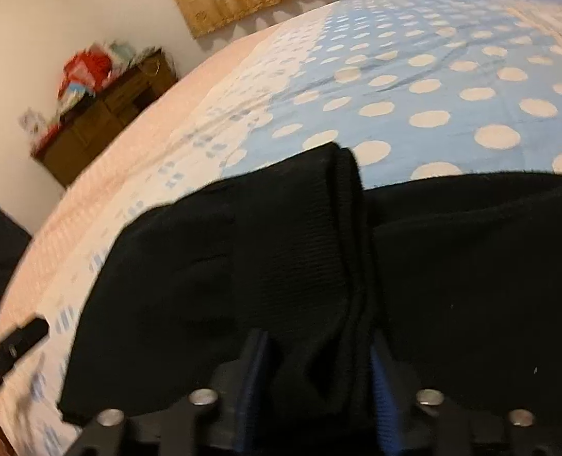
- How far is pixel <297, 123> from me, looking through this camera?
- roughly 28.3 centimeters
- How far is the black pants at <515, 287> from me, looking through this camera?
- roughly 9.2 centimeters
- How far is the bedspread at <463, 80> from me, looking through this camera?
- roughly 22.1 centimeters
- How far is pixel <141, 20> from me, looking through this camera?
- roughly 194.1 centimeters
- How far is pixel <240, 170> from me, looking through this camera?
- roughly 26.5 centimeters
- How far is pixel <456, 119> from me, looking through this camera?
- roughly 18.8 centimeters
